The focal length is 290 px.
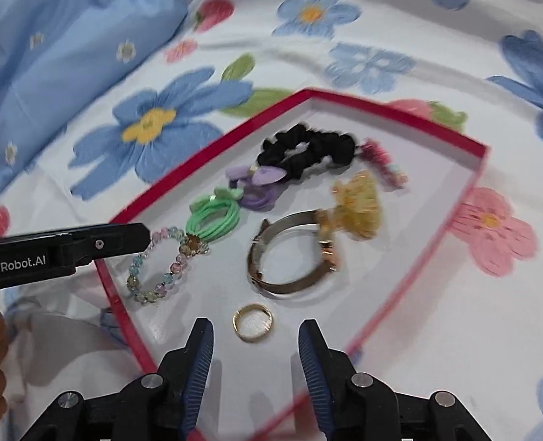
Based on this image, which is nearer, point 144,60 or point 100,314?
point 100,314

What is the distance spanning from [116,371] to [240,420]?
0.079 metres

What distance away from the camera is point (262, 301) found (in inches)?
6.81

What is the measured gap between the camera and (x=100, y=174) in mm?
312

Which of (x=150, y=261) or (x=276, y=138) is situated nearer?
(x=150, y=261)

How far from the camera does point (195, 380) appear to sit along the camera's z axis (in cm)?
7.7

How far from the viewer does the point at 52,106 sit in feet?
1.363

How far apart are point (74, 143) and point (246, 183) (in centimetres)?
36.6

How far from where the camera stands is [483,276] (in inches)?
5.79

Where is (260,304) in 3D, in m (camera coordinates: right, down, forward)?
(-0.006, 0.050, 0.167)

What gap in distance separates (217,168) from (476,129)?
265 millimetres

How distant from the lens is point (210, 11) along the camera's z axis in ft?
1.630

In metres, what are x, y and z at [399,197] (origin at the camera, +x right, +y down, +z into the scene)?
(0.098, -0.019, 0.205)

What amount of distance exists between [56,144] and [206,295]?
0.467 metres

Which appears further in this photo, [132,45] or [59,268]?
[132,45]

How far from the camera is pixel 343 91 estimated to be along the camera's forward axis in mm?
328

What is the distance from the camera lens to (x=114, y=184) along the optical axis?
286mm

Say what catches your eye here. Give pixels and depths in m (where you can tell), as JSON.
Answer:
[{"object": "green bow tie", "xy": [212, 215]}, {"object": "watch", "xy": [289, 253], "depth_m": 0.193}, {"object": "shallow red-rimmed box", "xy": [475, 165], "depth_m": 0.201}, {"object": "black scrunchie", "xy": [308, 149], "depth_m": 0.238}, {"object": "pink clip", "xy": [382, 160], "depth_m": 0.220}, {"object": "pastel bead bracelet", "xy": [158, 267]}]
